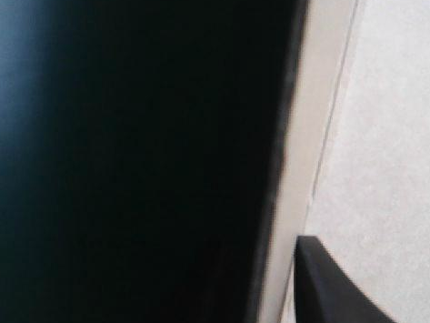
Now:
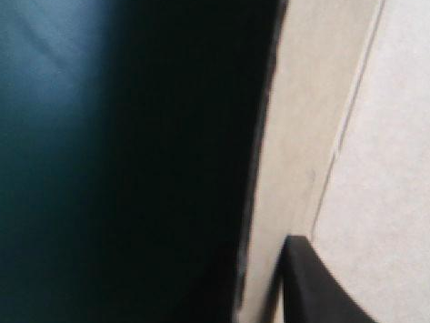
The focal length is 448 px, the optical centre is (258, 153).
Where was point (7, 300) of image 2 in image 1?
out of view
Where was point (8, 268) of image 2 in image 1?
out of view
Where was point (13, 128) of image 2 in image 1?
out of view
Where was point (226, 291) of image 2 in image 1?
on the gripper
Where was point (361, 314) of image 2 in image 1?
on the gripper
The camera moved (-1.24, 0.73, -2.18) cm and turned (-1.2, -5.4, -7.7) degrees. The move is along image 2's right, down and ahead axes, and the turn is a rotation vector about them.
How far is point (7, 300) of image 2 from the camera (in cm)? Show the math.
Same point in image 1: out of view, so can't triangulate
Estimated depth ≈ 12.3 cm
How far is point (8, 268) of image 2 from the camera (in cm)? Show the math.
Same point in image 1: out of view, so can't triangulate
Estimated depth ≈ 12.0 cm
